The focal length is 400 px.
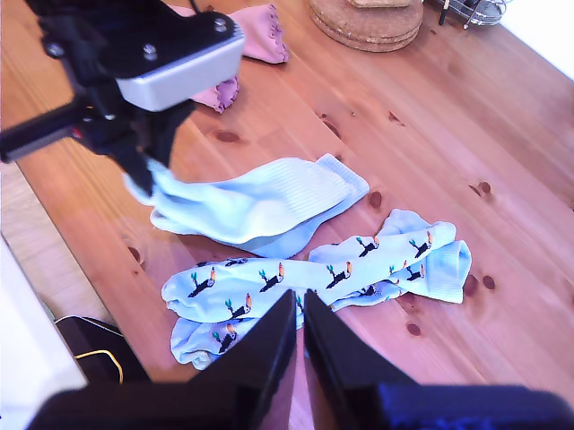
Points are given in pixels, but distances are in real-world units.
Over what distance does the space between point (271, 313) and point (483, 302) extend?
38.3cm

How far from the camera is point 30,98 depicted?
17.78 inches

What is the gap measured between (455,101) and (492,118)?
2.25 inches

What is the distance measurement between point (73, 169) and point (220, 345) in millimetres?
238

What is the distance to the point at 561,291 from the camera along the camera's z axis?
1.481ft

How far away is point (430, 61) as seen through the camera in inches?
24.01

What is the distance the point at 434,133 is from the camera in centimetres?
53.8

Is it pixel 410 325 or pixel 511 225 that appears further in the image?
pixel 511 225

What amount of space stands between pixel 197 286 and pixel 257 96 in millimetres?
269

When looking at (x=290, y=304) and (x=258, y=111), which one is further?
(x=258, y=111)

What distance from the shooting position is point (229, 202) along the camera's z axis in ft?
1.177

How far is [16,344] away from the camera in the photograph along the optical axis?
0.317 metres

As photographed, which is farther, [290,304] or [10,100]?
[10,100]

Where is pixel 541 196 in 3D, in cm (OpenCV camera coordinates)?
(31.3, -2.6, 51.5)

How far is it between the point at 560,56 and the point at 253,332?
757mm

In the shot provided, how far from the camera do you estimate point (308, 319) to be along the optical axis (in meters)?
0.109

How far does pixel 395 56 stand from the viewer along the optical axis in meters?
0.601

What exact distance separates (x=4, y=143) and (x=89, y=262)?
16.6cm

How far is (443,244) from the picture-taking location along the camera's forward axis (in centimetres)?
42.0

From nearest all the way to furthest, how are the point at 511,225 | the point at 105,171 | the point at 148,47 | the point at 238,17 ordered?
the point at 148,47, the point at 105,171, the point at 511,225, the point at 238,17

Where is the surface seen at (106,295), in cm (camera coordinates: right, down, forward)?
(-16.7, 6.9, 36.4)

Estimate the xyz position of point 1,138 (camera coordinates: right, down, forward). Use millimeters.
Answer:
(-168, -45, 233)

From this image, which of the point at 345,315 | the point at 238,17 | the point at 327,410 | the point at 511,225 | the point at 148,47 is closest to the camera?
the point at 327,410
